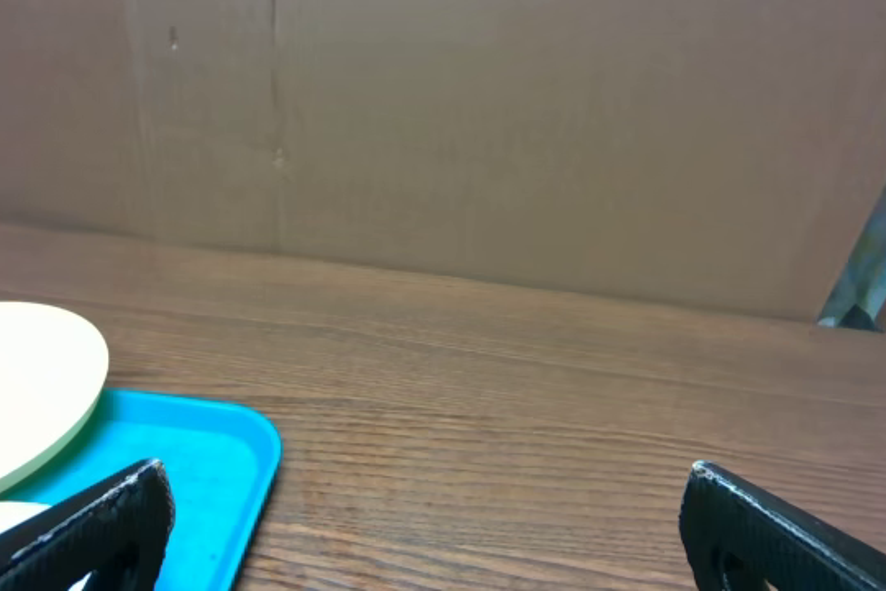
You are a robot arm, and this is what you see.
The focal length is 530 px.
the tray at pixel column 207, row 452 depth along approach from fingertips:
19 centimeters
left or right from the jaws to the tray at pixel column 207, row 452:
Left
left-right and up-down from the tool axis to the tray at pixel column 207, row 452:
14 centimeters to the left, 16 centimeters down
